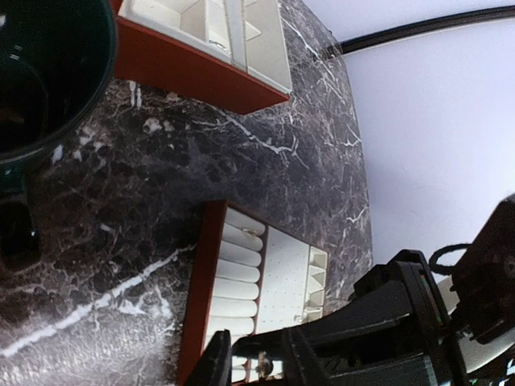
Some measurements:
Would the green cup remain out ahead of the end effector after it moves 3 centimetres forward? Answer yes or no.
Yes.
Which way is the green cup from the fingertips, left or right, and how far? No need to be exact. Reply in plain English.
About 10 centimetres left.
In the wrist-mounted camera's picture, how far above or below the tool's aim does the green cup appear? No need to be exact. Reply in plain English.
Estimate: 11 centimetres up.
